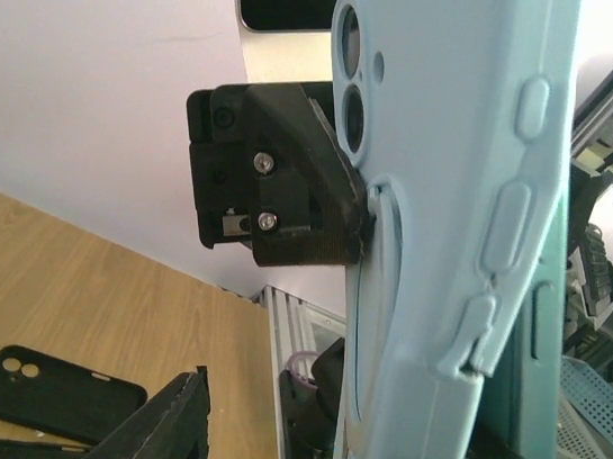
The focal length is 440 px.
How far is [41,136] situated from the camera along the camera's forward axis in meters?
0.64

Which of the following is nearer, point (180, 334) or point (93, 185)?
point (180, 334)

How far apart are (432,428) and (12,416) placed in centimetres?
43.7

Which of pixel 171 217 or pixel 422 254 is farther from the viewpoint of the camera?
pixel 171 217

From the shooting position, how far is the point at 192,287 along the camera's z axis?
0.69m

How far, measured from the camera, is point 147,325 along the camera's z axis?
568 millimetres

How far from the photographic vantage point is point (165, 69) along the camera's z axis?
62.3cm

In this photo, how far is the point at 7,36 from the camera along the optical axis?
0.58m

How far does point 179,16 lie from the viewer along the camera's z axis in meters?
0.59

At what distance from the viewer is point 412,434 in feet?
0.21

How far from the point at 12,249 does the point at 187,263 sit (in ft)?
0.92

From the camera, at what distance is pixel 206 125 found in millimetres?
162

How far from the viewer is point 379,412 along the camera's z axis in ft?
0.22

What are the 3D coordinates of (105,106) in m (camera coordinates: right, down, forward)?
(-0.292, -0.179, 0.633)

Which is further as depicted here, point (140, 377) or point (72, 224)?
point (72, 224)

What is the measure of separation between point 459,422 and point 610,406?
155.7 centimetres

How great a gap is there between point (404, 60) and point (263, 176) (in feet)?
0.28

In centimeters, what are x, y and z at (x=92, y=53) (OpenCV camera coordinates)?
(-29.4, -24.2, 60.0)

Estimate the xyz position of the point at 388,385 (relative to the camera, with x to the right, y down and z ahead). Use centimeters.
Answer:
(1.2, 2.3, 6.5)

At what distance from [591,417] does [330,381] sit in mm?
1164

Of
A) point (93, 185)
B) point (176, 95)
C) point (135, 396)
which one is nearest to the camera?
point (135, 396)

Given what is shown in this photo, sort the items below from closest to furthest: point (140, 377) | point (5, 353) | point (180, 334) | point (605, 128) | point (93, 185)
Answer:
point (5, 353)
point (140, 377)
point (180, 334)
point (93, 185)
point (605, 128)

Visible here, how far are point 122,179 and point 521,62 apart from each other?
2.321ft
